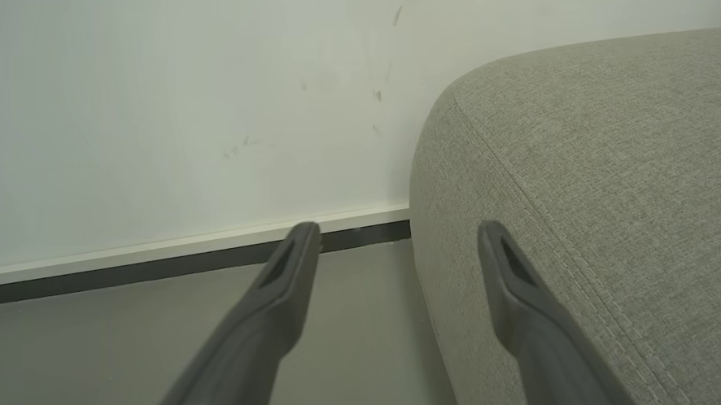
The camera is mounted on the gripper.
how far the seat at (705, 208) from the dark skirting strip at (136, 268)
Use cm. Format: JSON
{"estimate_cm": 68.8}
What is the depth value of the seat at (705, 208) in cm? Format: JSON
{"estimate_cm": 15.1}
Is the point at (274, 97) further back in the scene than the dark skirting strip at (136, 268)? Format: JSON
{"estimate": false}
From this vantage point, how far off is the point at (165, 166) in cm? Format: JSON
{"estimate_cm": 53.4}
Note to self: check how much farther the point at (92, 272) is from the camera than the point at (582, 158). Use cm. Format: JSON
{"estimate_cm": 42.4}
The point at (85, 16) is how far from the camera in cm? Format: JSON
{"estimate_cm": 43.3}
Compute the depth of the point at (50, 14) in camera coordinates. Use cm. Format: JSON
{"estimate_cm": 43.0}
